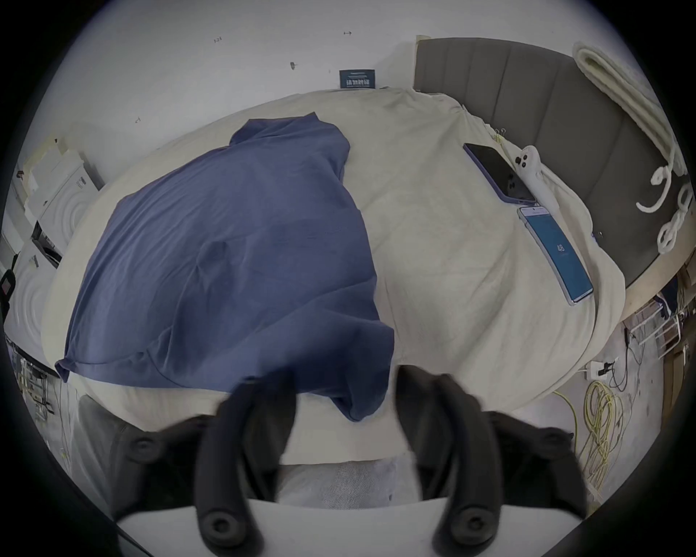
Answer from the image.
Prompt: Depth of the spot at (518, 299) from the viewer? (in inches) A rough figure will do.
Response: around 6 inches

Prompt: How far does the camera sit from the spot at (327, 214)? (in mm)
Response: around 210 millimeters

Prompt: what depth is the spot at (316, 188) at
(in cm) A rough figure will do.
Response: around 23 centimeters

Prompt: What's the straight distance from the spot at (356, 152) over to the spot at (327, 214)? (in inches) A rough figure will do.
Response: around 6 inches

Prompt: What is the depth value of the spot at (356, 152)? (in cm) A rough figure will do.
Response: around 29 centimeters

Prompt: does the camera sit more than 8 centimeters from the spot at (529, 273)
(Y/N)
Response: Y

